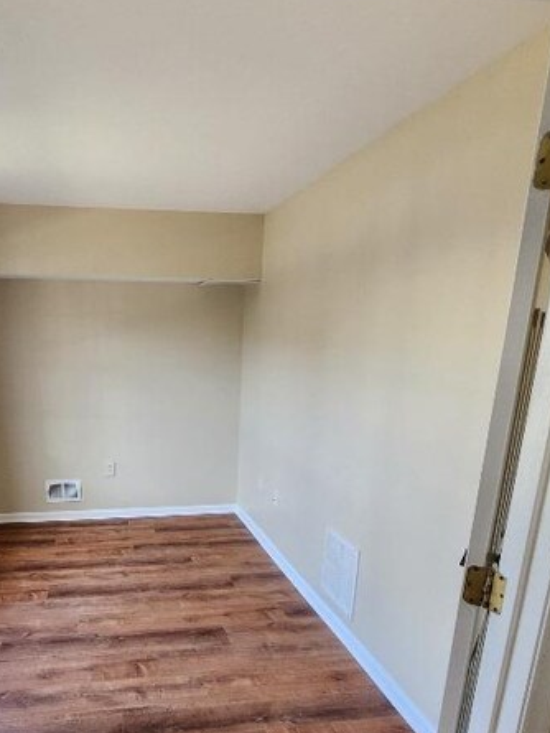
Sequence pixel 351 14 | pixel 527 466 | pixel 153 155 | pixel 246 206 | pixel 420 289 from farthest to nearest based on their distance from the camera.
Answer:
1. pixel 246 206
2. pixel 153 155
3. pixel 420 289
4. pixel 351 14
5. pixel 527 466

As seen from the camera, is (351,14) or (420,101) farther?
(420,101)

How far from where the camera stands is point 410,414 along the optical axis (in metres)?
2.29

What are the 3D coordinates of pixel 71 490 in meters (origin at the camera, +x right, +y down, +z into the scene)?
(-1.69, 1.02, 4.05)

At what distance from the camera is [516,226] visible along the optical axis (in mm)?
1901

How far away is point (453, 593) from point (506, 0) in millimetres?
1708

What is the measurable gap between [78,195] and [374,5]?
7.45 feet

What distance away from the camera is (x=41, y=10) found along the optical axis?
1.58 meters

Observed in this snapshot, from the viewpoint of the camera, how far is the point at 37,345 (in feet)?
12.9

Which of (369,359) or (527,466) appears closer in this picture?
(527,466)

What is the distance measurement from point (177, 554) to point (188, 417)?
1.22m

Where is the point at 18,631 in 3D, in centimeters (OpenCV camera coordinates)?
(-137, 141, 241)

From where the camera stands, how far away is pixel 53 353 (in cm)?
399

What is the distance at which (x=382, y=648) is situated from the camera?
7.64 ft

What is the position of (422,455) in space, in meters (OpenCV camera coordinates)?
(0.55, 0.38, 2.19)

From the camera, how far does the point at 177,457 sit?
14.3 feet

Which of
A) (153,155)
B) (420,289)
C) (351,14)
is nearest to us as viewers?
(351,14)

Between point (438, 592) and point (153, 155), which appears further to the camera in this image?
point (153, 155)

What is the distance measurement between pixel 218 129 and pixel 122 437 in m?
2.49

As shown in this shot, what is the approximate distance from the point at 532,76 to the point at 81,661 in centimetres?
275

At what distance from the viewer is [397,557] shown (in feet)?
7.50

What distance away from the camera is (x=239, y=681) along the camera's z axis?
221cm

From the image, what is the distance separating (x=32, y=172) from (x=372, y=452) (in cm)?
228
